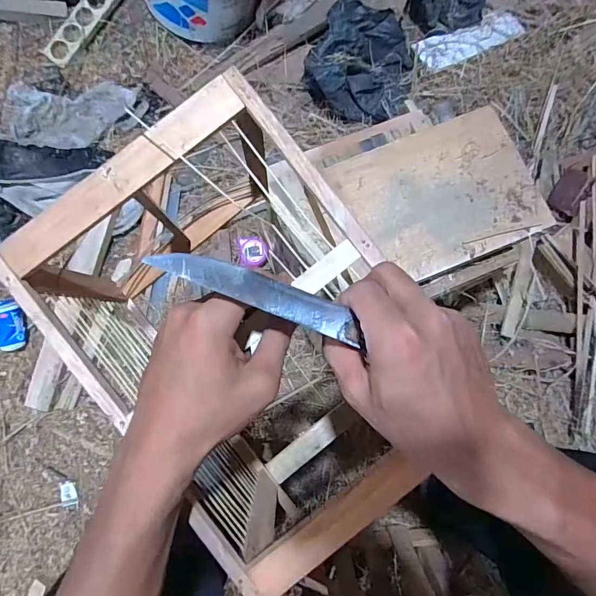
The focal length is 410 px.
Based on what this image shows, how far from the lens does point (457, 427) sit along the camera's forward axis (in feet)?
0.712

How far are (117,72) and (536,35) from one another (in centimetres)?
88.8

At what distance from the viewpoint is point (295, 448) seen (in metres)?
0.487

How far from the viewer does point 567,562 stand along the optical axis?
0.747 feet

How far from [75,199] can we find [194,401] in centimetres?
16.9

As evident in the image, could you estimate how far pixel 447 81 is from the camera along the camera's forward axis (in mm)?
897

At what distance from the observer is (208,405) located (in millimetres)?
226

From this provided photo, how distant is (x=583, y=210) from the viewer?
812 millimetres

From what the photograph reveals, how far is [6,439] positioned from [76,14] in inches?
34.56

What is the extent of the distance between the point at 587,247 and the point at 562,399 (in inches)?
11.46

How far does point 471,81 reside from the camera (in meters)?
0.889

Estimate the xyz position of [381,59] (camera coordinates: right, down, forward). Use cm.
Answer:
(17.5, -50.3, 89.9)

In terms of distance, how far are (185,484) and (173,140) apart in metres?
0.222

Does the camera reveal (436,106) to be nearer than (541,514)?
No

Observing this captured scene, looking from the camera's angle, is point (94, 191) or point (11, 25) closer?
point (94, 191)

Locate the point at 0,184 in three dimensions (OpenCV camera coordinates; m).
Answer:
(-0.531, -0.200, 0.733)

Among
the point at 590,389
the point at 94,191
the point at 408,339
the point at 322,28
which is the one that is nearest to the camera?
the point at 408,339

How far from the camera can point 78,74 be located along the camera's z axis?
888 millimetres

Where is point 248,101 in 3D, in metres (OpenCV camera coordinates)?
(-0.034, -0.135, 0.290)

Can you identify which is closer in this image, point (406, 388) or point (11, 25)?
point (406, 388)

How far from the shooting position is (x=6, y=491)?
2.360 feet

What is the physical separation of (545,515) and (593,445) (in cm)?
70.8

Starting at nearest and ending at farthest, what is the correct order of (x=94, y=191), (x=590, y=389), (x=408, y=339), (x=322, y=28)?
(x=408, y=339) < (x=94, y=191) < (x=590, y=389) < (x=322, y=28)
